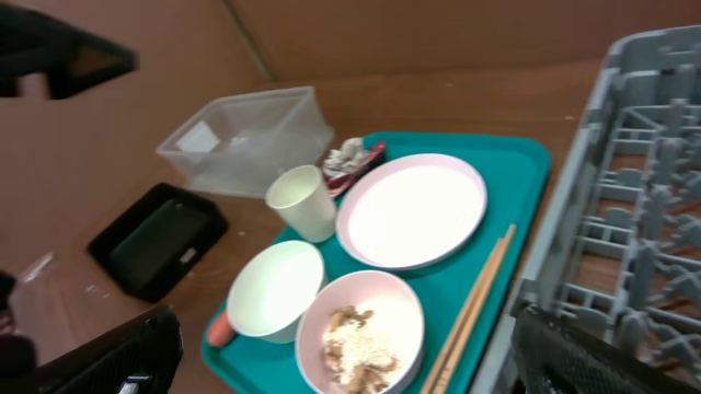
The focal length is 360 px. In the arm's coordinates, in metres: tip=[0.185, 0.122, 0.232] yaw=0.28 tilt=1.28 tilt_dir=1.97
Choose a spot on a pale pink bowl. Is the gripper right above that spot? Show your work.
Pale pink bowl: pixel (374, 290)
Going straight down, the gripper lands: below the picture
Gap right in the picture ~ -0.057 m
Gap up in the picture ~ 0.156 m
Picture right, in the arm's axes = (cos(yaw), sin(yaw)) = (cos(0.28), sin(0.28)) = (0.961, 0.276)
Picture up, in the arm's axes = (-sin(yaw), cos(yaw)) = (-0.276, 0.961)
Move = gap right * picture right + gap up * picture up = -0.057 * (0.961, 0.276) + 0.156 * (-0.276, 0.961) = (-0.098, 0.134) m
Goal = tip + move = (0.185, 0.122) + (-0.098, 0.134) = (0.087, 0.256) m
Distance to move = sqrt((-0.098)**2 + 0.134**2) = 0.166 m
Lined up (within 0.02 m)? 0.166 >= 0.02, so no
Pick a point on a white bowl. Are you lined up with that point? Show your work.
White bowl: pixel (280, 279)
Going straight down, the gripper lands: below the picture
Gap right in the picture ~ -0.181 m
Gap up in the picture ~ 0.209 m
Picture right, in the arm's axes = (cos(yaw), sin(yaw)) = (cos(0.28), sin(0.28)) = (0.961, 0.276)
Picture up, in the arm's axes = (-sin(yaw), cos(yaw)) = (-0.276, 0.961)
Move = gap right * picture right + gap up * picture up = -0.181 * (0.961, 0.276) + 0.209 * (-0.276, 0.961) = (-0.232, 0.151) m
Goal = tip + move = (0.185, 0.122) + (-0.232, 0.151) = (-0.047, 0.273) m
Distance to move = sqrt((-0.232)**2 + 0.151**2) = 0.277 m
Lined up (within 0.02 m)? 0.277 >= 0.02, so no
